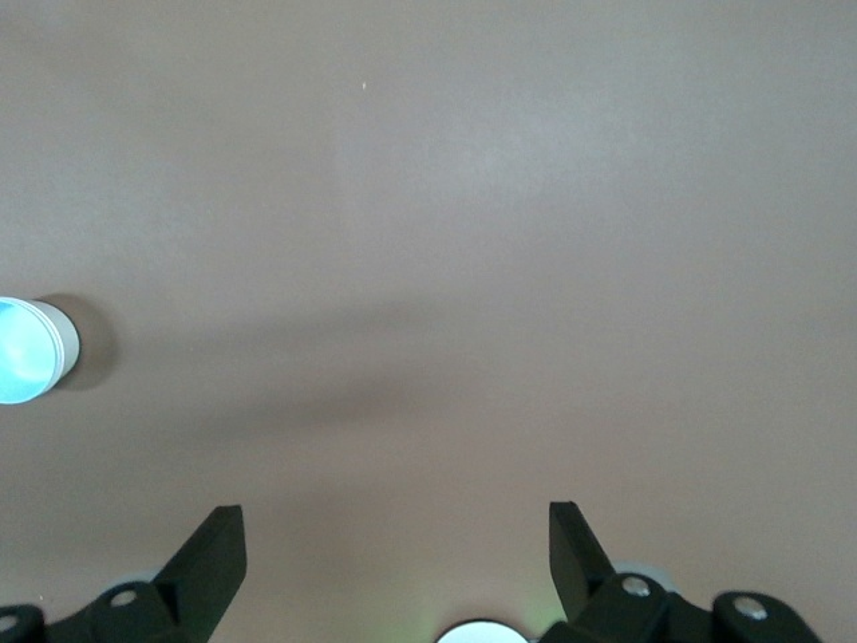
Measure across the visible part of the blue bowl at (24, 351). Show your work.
Actual size ≈ 10.7 cm
Edges: (40, 302), (40, 395)
Apparent size = 395 - 302 = 93 px
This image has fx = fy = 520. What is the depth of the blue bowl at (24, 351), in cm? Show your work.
Distance from the camera = focal length * actual size / apparent size = 520 * 10.7 / 93 = 59.8 cm
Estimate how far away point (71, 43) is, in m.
0.565
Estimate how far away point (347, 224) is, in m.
0.595
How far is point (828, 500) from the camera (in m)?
0.646
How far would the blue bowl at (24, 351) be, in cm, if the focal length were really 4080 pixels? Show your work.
Distance from the camera = focal length * actual size / apparent size = 4080 * 10.7 / 93 = 469.4 cm
